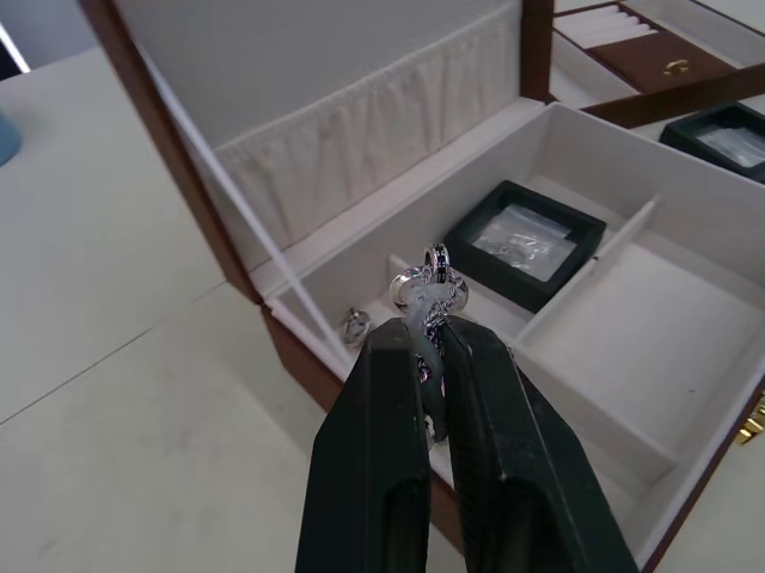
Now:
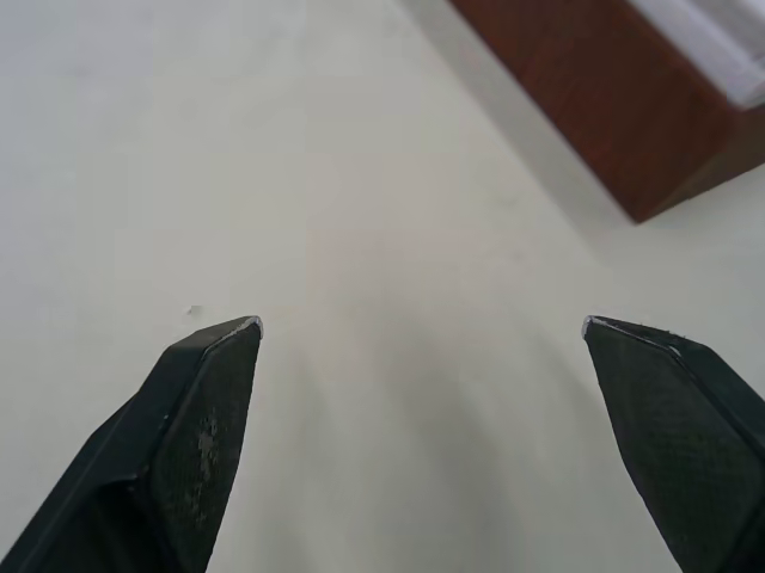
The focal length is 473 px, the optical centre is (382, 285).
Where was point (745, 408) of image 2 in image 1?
on the gripper
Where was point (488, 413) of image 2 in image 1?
out of view
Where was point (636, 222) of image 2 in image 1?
out of view
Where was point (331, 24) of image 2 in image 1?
[226, 490]
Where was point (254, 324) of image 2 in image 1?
on the gripper
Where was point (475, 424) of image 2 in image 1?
out of view
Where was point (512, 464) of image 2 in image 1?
out of view
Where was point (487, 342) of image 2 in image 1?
out of view
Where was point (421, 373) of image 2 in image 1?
out of view
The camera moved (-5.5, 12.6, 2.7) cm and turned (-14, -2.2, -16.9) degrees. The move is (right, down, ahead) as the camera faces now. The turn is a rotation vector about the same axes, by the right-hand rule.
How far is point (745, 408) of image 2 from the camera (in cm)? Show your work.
In image 1: it moves with the camera, so can't triangulate
Depth by eye ≈ 6.1 cm
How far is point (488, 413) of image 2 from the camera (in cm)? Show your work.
In image 1: out of view, so can't triangulate
Depth by eye ≈ 13.2 cm
